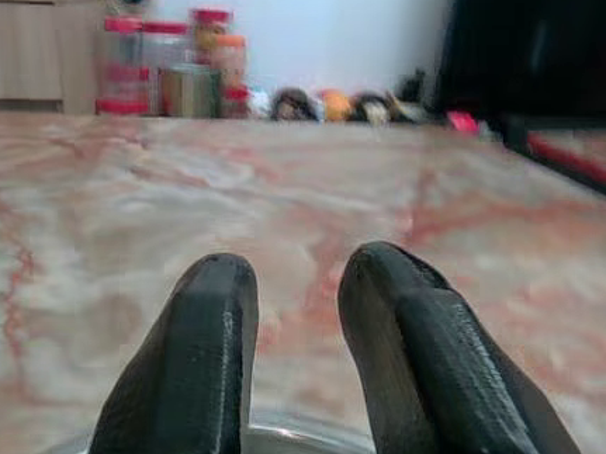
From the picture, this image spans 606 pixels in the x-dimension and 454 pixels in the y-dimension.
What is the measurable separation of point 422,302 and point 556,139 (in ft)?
3.18

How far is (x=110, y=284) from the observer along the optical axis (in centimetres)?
35.7

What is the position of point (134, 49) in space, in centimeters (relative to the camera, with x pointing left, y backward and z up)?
(35.2, -117.9, 37.0)

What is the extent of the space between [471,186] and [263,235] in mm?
292

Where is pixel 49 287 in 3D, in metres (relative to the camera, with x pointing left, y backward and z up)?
(0.159, -0.349, -0.038)

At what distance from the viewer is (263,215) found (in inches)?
19.48

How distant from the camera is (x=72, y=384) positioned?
26.6 cm

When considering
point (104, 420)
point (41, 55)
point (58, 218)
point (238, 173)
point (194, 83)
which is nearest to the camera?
point (104, 420)

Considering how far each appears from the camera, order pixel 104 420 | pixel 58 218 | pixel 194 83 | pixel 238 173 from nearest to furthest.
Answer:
pixel 104 420
pixel 58 218
pixel 238 173
pixel 194 83

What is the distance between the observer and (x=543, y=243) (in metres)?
0.50

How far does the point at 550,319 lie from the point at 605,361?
0.150 feet

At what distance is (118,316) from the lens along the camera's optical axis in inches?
12.72

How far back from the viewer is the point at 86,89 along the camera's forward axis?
1049 mm

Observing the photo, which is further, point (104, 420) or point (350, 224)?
point (350, 224)

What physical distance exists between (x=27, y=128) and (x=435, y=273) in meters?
0.73

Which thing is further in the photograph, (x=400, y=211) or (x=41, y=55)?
(x=41, y=55)

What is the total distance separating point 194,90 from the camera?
1220 mm

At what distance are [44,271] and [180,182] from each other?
0.707ft

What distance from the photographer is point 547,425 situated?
0.215ft

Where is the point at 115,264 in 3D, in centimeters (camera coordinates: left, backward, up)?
(12.7, -38.3, -2.6)

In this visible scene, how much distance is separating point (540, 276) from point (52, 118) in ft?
2.05

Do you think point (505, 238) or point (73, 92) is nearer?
point (505, 238)

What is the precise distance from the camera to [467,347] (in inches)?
2.70
